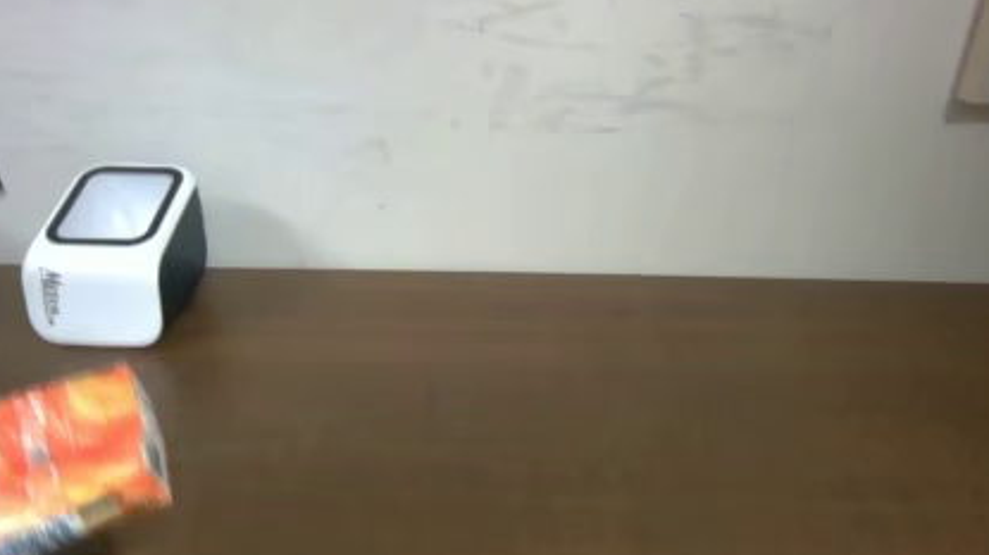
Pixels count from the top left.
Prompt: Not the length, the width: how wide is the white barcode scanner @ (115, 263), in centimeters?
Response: 11.5 cm

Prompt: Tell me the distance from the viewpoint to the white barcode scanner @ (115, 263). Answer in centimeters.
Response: 48.6 cm

